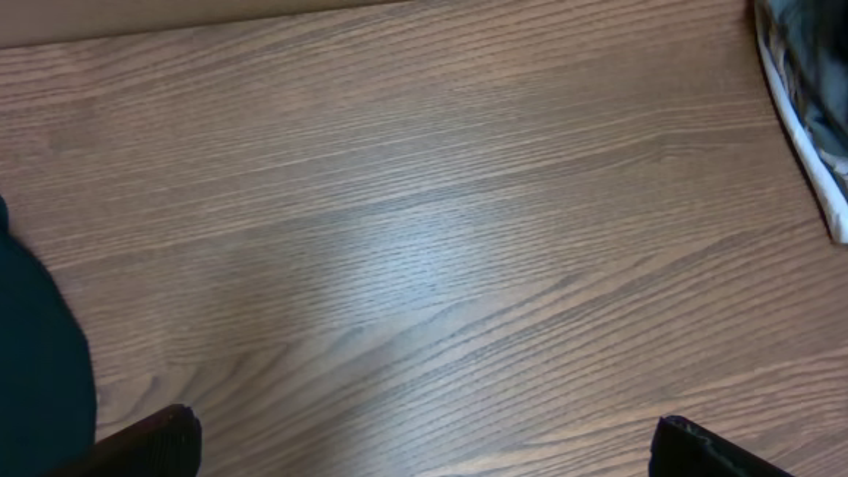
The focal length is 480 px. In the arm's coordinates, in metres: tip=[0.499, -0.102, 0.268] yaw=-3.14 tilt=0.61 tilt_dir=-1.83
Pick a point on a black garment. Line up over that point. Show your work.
Black garment: at (25, 367)
Spot straight below the gripper: (362, 354)
Gap right in the image ≈ -0.224 m
Gap up in the image ≈ -0.010 m
Image right, in the arm's axes = (cos(yaw), sin(yaw)) = (cos(-3.14), sin(-3.14)) = (-1.000, -0.002)
Image up, in the arm's axes = (-sin(yaw), cos(yaw)) = (0.002, -1.000)
Move = gap right · image right + gap up · image up = -0.224 · (-1.000, -0.002) + (-0.010) · (0.002, -1.000) = (0.224, 0.010) m
New position = tip + move = (0.499, -0.102) + (0.224, 0.010) = (0.723, -0.092) m
Distance to move = √(0.224² + 0.010²) = 0.224 m
Already lined up (within 0.02 m)? 0.224 ≥ 0.02, so no
